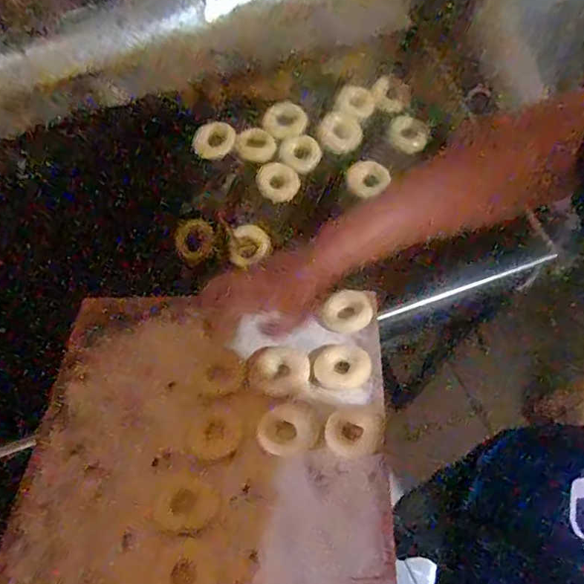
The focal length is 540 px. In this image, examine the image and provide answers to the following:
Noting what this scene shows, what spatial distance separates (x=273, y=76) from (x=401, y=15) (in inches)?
9.06

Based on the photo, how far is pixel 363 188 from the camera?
37.81 inches

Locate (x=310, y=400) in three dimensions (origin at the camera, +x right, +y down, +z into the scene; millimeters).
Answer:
(23, 134, 638)

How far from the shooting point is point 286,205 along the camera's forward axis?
0.92m

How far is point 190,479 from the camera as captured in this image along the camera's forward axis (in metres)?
0.58

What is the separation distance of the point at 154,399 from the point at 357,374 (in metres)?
0.25

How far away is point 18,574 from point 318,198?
2.299 ft

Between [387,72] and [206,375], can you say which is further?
[387,72]

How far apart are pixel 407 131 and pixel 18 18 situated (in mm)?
619

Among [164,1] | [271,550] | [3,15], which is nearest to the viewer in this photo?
[271,550]

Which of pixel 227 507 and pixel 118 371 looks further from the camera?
pixel 118 371

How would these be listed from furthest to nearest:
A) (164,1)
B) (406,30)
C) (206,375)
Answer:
(406,30), (164,1), (206,375)

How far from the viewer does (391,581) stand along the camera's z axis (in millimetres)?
497

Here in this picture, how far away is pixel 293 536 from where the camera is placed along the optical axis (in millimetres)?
535

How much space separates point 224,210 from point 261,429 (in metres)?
0.40

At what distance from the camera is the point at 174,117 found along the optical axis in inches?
37.18

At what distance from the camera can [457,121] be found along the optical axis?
0.95 m

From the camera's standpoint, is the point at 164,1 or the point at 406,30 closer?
the point at 164,1

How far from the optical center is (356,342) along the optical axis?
69.2 centimetres

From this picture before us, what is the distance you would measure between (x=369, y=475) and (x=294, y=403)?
0.410 ft

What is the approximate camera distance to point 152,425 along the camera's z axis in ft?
2.04

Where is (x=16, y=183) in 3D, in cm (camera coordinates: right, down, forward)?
(-42.7, -16.3, 85.4)

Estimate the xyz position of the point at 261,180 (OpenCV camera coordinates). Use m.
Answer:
(-0.051, -0.179, 0.931)
